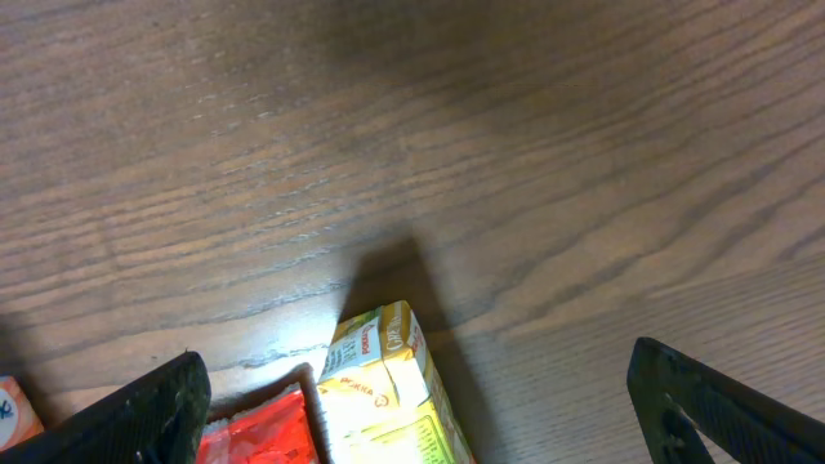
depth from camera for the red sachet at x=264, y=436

19.0 cm.

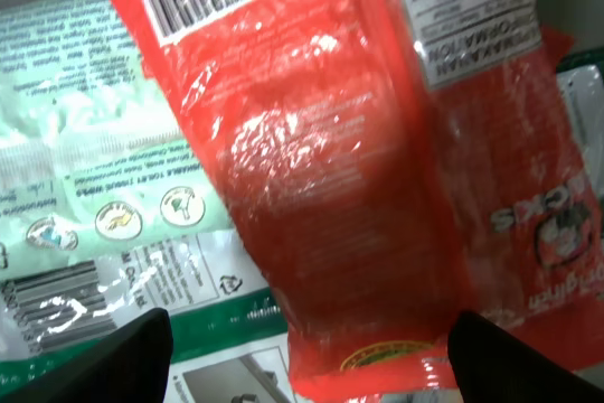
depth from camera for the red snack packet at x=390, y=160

8.0 cm.

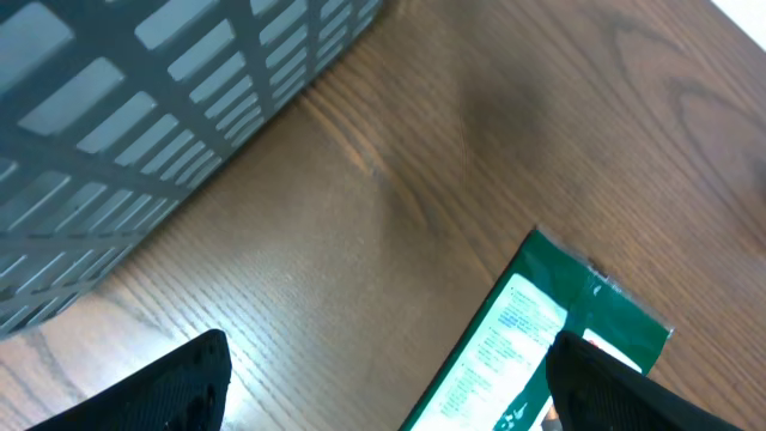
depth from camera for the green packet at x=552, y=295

30.1 cm.

